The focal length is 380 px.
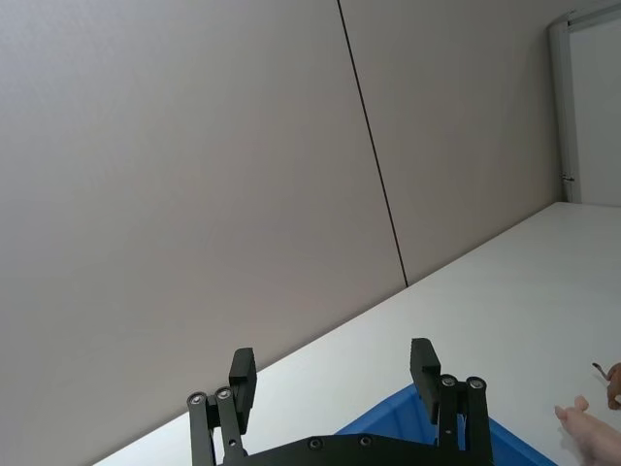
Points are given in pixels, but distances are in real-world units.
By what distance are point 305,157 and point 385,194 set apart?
0.518 ft

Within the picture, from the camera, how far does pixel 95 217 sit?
44.8 centimetres

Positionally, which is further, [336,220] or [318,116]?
[336,220]

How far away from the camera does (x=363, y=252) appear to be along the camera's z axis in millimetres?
627

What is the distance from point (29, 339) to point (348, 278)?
429 millimetres

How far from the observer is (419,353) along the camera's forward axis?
0.553 feet

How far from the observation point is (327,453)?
0.127 meters

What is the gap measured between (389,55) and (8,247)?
565mm

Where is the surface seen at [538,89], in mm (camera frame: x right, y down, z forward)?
(444, -270, 744)

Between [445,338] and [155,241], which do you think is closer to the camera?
[155,241]

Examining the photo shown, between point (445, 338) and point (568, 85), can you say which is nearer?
point (445, 338)

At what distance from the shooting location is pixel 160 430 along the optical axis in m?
0.497

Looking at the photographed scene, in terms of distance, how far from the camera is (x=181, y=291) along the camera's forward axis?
505mm

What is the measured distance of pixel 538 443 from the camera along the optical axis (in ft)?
1.147

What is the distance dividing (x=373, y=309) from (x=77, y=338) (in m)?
0.424

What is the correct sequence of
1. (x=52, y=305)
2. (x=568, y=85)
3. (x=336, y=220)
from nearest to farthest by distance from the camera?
1. (x=52, y=305)
2. (x=336, y=220)
3. (x=568, y=85)

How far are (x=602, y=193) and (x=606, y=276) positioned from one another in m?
0.276

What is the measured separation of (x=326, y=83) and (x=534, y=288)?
430 mm

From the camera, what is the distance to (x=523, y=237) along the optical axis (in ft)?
2.364

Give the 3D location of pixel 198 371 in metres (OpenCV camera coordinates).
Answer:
(-0.158, 0.200, 0.530)

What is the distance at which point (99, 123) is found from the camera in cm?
43.6

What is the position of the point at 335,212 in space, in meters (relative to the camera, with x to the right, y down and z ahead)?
(0.036, -0.023, 0.592)

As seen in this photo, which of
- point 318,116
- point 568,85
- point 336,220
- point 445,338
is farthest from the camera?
point 568,85
